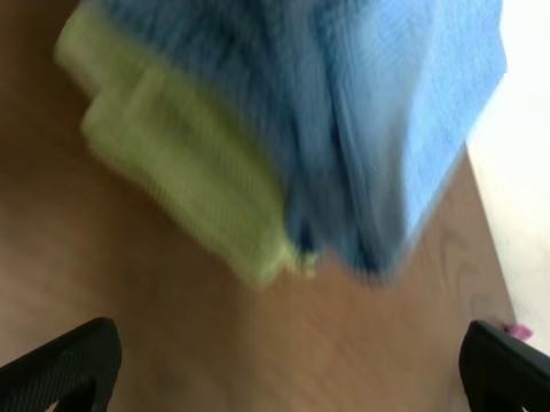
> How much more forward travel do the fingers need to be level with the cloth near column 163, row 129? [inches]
Looks like 2.6 inches.
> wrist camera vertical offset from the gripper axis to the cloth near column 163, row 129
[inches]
Move 1.5 inches up.
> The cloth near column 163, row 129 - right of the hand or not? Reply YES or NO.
NO
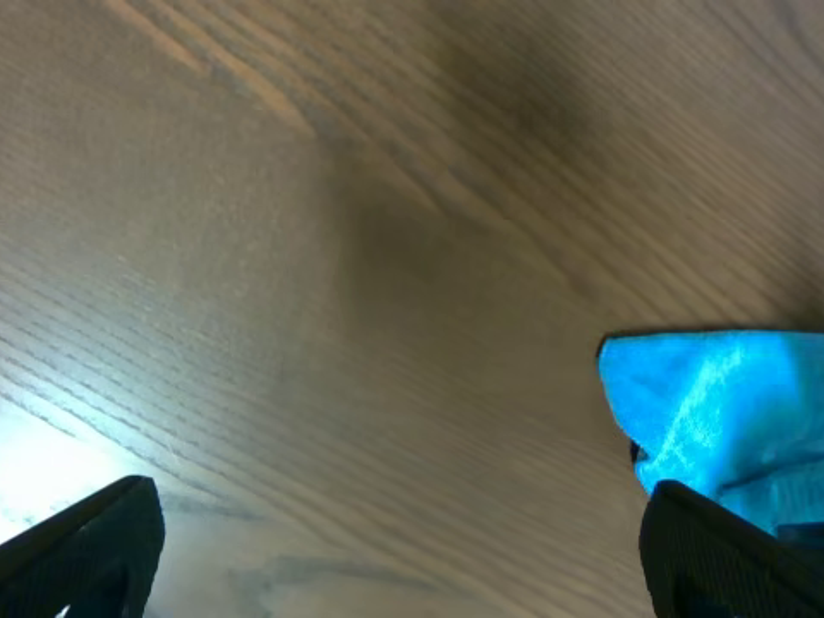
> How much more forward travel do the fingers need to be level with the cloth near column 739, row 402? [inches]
Looks like 8.4 inches.
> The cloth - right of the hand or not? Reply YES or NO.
YES
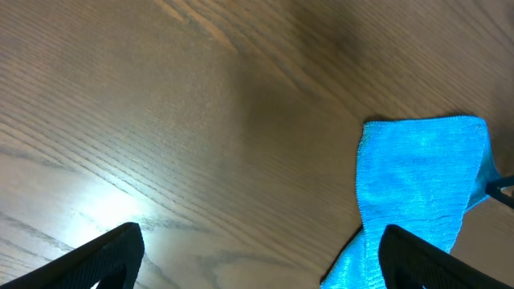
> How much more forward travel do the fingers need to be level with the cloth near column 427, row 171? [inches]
Looks like 8.4 inches.
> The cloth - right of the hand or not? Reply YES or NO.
YES
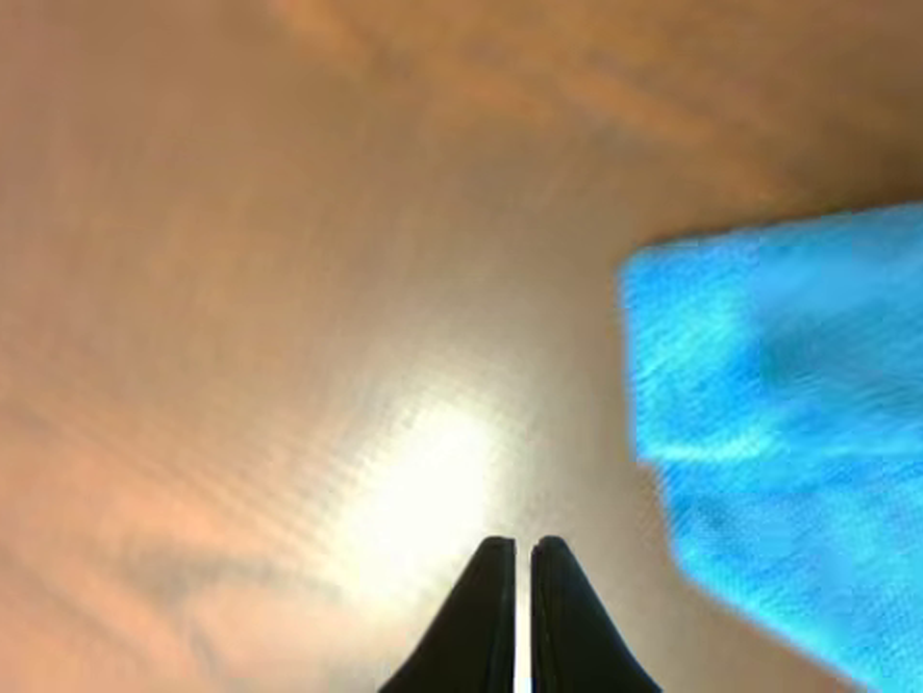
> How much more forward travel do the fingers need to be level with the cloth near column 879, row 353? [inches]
Looks like 3.3 inches.
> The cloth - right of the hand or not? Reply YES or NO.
YES
